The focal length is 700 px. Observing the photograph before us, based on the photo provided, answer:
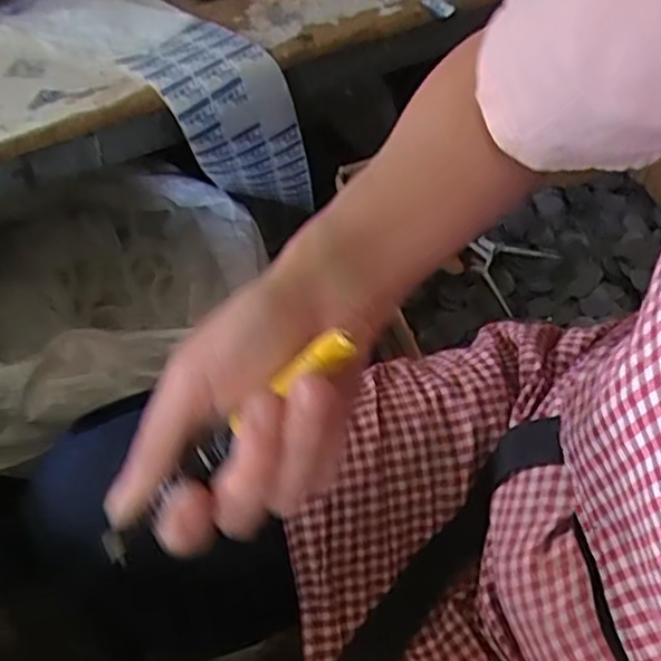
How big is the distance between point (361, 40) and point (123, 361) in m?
0.382

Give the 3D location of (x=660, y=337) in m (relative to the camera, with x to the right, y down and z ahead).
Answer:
(0.119, 0.003, 0.254)

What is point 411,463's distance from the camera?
1.477 ft

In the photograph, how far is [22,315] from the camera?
2.428 ft

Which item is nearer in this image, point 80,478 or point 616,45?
point 616,45

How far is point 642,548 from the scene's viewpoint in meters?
0.290

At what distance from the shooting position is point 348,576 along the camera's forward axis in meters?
0.438

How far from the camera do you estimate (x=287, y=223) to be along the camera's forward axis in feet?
3.012

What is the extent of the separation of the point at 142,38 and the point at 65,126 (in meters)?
0.132

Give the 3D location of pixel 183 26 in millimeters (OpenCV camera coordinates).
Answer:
(-140, -290, 671)

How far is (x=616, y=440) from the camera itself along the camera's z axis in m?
0.287

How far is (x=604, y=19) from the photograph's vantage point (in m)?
0.284

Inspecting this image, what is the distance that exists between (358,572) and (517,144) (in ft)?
0.889

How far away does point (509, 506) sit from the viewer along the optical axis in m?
0.421

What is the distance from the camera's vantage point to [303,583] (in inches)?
17.06

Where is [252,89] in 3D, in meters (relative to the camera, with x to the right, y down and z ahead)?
(-0.069, -0.214, 0.627)

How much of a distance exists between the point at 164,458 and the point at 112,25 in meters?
0.566

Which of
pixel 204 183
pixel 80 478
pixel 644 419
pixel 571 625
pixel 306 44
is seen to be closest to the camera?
pixel 644 419

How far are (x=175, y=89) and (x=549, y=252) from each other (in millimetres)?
470

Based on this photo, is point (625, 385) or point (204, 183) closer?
point (625, 385)

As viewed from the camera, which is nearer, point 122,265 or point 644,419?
point 644,419

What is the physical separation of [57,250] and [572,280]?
59.9 centimetres

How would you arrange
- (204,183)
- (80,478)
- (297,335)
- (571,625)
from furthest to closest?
(204,183) > (80,478) > (571,625) > (297,335)
